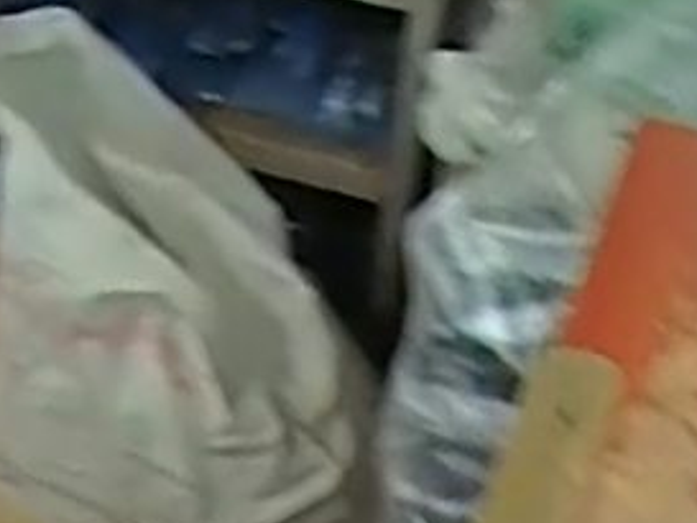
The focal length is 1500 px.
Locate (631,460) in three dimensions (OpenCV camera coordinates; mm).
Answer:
(131, 92, 697)

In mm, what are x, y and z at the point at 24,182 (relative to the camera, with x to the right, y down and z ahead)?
(-362, -88, 1666)

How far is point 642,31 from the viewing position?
3.701 ft

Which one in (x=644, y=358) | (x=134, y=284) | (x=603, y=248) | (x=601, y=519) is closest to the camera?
(x=601, y=519)

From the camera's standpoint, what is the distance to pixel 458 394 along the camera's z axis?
116.9 centimetres

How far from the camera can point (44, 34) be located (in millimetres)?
1844

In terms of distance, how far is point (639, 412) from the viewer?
2.394 ft

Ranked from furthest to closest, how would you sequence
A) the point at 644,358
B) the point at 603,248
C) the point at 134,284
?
the point at 134,284
the point at 603,248
the point at 644,358

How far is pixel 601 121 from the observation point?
1.130 meters

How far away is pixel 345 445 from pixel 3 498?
447mm

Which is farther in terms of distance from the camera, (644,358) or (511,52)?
(511,52)

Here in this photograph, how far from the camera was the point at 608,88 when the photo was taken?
1.137 meters

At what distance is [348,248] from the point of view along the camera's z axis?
2037 millimetres

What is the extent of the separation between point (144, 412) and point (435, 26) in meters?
0.635

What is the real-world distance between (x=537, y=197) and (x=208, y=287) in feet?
2.490

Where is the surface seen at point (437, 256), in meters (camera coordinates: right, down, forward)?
(0.065, -0.004, 1.100)

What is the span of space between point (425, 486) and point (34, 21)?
88.3 centimetres

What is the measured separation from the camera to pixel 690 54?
1.126m

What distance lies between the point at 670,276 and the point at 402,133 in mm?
1132

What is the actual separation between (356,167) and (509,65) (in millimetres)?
375

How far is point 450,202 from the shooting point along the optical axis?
3.550ft

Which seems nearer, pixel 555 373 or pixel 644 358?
pixel 555 373

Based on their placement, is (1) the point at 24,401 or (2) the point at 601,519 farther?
(1) the point at 24,401
